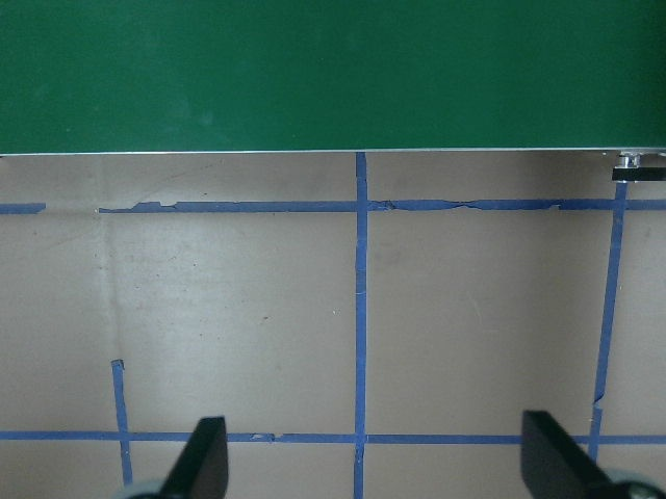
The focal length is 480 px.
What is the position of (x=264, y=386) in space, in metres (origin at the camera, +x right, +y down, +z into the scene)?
(-0.074, 0.141, 0.493)

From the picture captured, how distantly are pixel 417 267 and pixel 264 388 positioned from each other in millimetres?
199

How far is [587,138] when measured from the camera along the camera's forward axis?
14.52 inches

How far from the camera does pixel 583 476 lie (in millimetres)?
110

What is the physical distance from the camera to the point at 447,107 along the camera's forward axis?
0.366 m

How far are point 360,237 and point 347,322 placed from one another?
8.7 cm

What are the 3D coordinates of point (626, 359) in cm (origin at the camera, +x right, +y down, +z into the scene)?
(28.9, 11.0, 47.9)

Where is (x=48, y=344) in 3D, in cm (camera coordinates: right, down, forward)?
(-29.5, 9.8, 49.1)

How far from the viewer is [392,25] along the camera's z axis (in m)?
0.357

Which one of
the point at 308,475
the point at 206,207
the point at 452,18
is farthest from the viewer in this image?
the point at 308,475

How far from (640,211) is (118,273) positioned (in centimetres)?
50.5

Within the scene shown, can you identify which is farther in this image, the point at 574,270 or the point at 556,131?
the point at 574,270

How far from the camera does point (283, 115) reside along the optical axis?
14.57 inches

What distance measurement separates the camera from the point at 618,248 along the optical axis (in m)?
0.458

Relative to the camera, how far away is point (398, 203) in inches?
17.88

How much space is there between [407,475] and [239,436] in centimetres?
18.2

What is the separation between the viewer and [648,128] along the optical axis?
367 millimetres

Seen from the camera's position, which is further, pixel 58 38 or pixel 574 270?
pixel 574 270

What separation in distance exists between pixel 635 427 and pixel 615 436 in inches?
0.85

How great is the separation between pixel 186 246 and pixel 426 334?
25.0 centimetres

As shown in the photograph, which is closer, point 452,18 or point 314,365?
point 452,18

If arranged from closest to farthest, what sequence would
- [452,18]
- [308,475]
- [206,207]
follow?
[452,18]
[206,207]
[308,475]

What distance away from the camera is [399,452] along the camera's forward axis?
0.504 m
